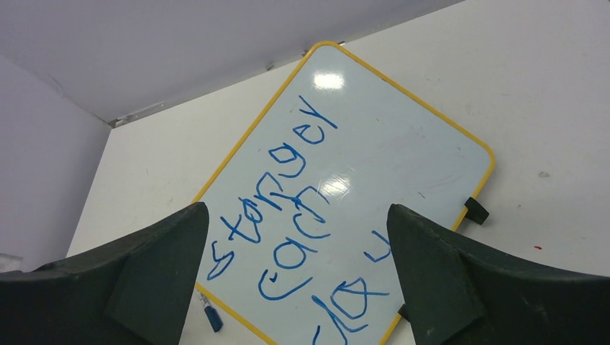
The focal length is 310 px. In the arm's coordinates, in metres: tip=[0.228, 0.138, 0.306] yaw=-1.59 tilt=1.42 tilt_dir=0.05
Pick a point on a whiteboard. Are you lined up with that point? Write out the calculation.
Whiteboard: pixel (348, 150)
Where the gripper would land if it went straight down: (391, 295)
Error right in the image ≈ -0.017 m
Error up in the image ≈ 0.162 m
Image right, in the arm's axes = (cos(yaw), sin(yaw)) = (cos(-1.59), sin(-1.59)) = (-0.019, -1.000)
Image up, in the arm's axes = (-sin(yaw), cos(yaw)) = (1.000, -0.019)
Move = error right × image right + error up × image up = -0.017 × (-0.019, -1.000) + 0.162 × (1.000, -0.019) = (0.162, 0.014) m
Goal = tip + move = (0.228, 0.138) + (0.162, 0.014) = (0.390, 0.152) m
Distance to move = √(0.162² + 0.014²) = 0.163 m
Lined up (within 0.02 m)? 0.163 ≥ 0.02, so no
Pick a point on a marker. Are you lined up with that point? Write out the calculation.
Marker: pixel (210, 312)
Where the gripper would land if it went straight down: (391, 295)
Error right in the image ≈ -0.284 m
Error up in the image ≈ -0.001 m
Image right, in the arm's axes = (cos(yaw), sin(yaw)) = (cos(-1.59), sin(-1.59)) = (-0.019, -1.000)
Image up, in the arm's axes = (-sin(yaw), cos(yaw)) = (1.000, -0.019)
Move = error right × image right + error up × image up = -0.284 × (-0.019, -1.000) + (-0.001) × (1.000, -0.019) = (0.004, 0.284) m
Goal = tip + move = (0.228, 0.138) + (0.004, 0.284) = (0.232, 0.422) m
Distance to move = √(0.004² + 0.284²) = 0.284 m
Lined up (within 0.02 m)? 0.284 ≥ 0.02, so no
